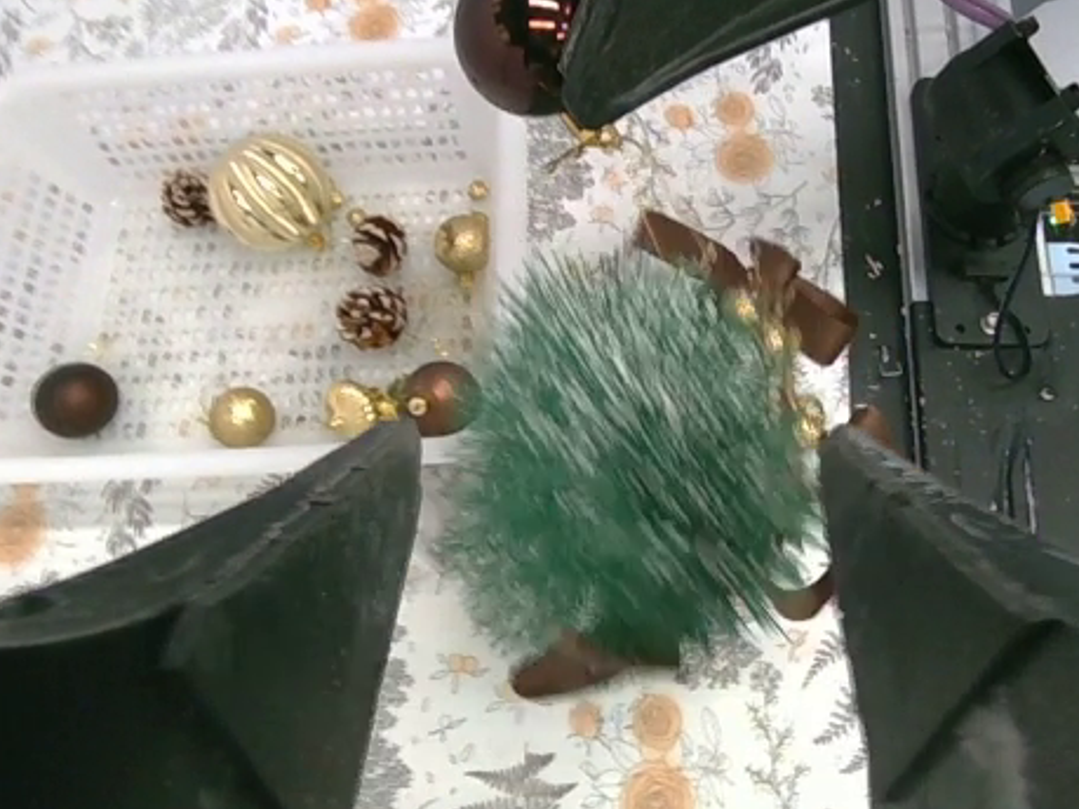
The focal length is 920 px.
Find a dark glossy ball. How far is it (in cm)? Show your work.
Position in the image: (515, 10)
Edge pixels: (454, 18), (567, 39)
Apparent span = √((567 − 454)² + (39 − 18)²) = 115 px
Real span ≈ 2.6 cm
Depth = focal length × real span ÷ apparent span = 920 × 2.6 ÷ 115 = 20.8 cm
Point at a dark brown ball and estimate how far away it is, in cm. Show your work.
Position in the image: (76, 398)
Edge pixels: (46, 429), (104, 371)
Apparent span = √((104 − 46)² + (429 − 371)²) = 82 px
Real span ≈ 4.7 cm
Depth = focal length × real span ÷ apparent span = 920 × 4.7 ÷ 82 = 52.7 cm
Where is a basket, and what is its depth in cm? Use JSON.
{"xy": [55, 259], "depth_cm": 62.4}
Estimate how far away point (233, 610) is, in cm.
7.9
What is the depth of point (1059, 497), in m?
0.54
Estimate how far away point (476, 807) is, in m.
0.50
